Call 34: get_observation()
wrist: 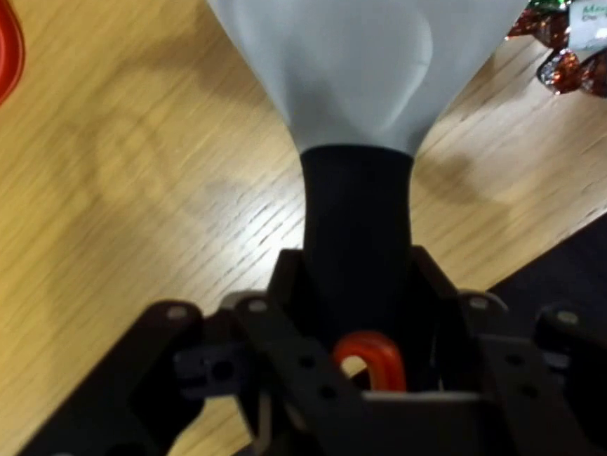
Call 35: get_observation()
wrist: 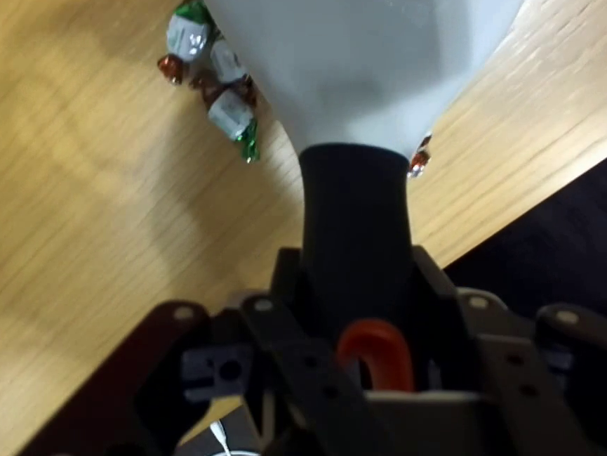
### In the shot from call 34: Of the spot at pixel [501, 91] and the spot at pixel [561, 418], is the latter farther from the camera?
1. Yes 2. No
2

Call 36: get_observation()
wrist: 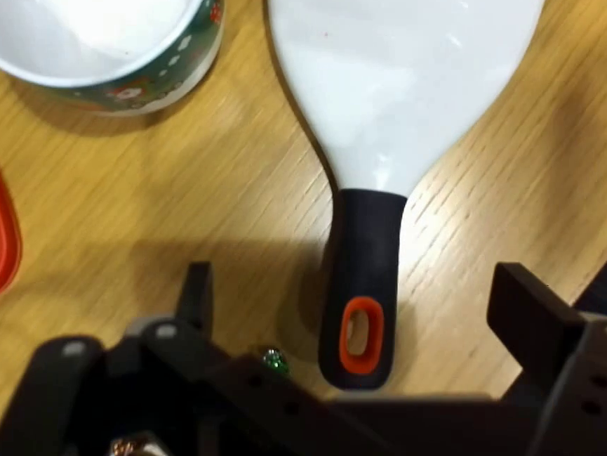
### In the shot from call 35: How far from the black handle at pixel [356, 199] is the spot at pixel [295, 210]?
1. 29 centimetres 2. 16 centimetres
2

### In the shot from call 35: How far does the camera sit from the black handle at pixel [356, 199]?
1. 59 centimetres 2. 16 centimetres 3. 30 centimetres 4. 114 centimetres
2

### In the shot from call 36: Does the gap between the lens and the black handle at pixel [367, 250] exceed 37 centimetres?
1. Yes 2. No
2

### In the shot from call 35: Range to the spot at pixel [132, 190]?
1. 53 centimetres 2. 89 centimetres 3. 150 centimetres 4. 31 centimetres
4

